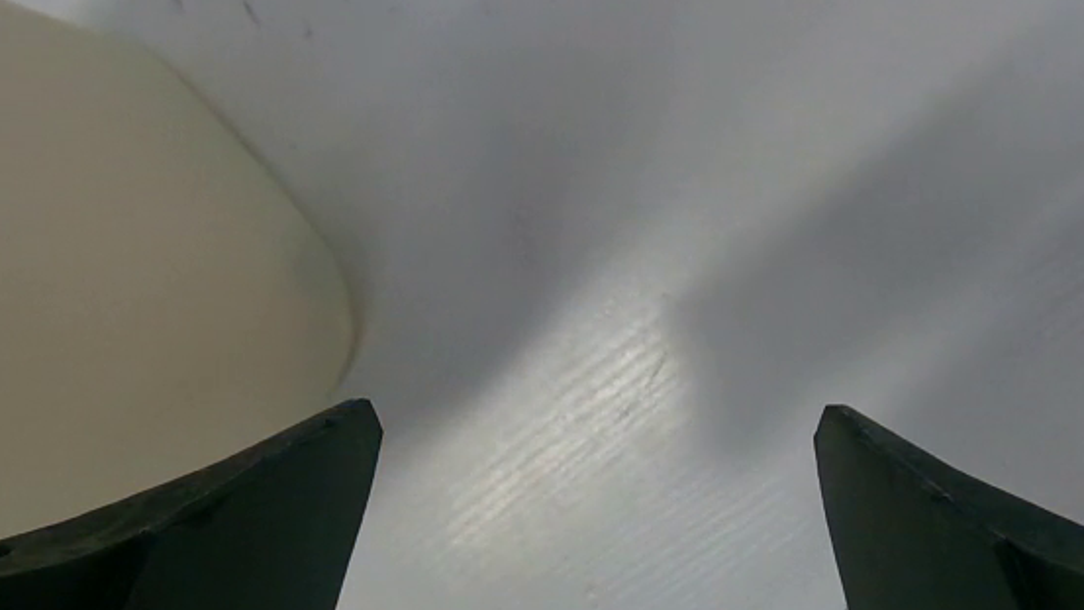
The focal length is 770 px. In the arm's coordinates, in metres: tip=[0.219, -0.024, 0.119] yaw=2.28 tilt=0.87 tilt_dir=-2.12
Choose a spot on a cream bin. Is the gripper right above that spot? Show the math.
Cream bin: at (116, 289)
Spot straight below the gripper: (716, 367)
Gap right in the image ≈ -0.129 m
Gap up in the image ≈ 0.025 m
Image right, in the arm's axes = (cos(yaw), sin(yaw)) = (cos(2.28), sin(2.28)) = (-0.651, 0.759)
Image up, in the arm's axes = (-sin(yaw), cos(yaw)) = (-0.759, -0.651)
Move = gap right × image right + gap up × image up = -0.129 × (-0.651, 0.759) + 0.025 × (-0.759, -0.651) = (0.065, -0.114) m
New position = tip + move = (0.219, -0.024) + (0.065, -0.114) = (0.284, -0.138) m
Distance to move = √(0.065² + (-0.114)²) = 0.131 m
Lined up (within 0.02 m)? 0.131 ≥ 0.02, so no
